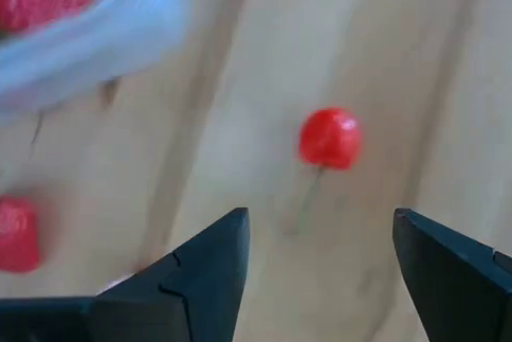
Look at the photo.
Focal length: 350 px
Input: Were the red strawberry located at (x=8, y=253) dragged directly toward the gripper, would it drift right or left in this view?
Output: right
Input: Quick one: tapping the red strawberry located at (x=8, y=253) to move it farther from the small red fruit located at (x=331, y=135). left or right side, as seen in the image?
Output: right
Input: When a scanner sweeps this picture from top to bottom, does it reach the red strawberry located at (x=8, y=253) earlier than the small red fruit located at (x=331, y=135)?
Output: no
